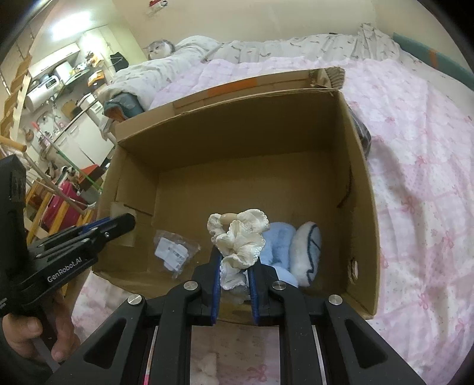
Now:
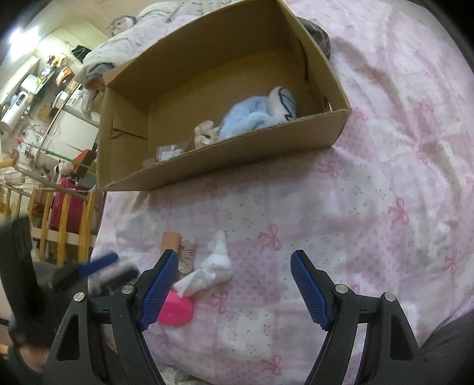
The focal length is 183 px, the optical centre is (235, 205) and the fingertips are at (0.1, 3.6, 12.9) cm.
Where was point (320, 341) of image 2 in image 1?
out of view
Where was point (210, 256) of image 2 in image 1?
[199, 375]
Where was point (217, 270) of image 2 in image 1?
out of view
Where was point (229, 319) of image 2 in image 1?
out of view
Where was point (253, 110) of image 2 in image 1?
[275, 246]
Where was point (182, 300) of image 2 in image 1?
out of view
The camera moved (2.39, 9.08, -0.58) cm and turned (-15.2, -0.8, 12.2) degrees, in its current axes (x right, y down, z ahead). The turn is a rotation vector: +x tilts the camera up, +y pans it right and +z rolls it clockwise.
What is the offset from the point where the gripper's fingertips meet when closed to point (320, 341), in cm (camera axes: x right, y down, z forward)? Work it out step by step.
Same point in image 1: out of view, so can't triangulate
Estimated depth ≈ 11.5 cm
Right of the camera ≈ 7.5 cm
Down from the camera ≈ 12.0 cm
Offset = (right, down, depth) - fingertips = (7.5, 12.0, 11.5) - (0.1, 3.6, 12.9) = (7.4, 8.4, -1.4) cm
If I closed now, would that point be between the fingertips? no
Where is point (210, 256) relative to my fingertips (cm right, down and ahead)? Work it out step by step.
Same point in image 1: (199, 375)
Lens distortion: too large to triangulate
Estimated depth ≈ 16.8 cm
Right of the camera ≈ -2.4 cm
Down from the camera ≈ 4.9 cm
Offset = (right, down, depth) - fingertips = (-2.4, 4.9, 16.8) - (0.1, 3.6, 12.9) = (-2.5, 1.3, 3.9) cm
If I closed now, would that point be between the fingertips? no
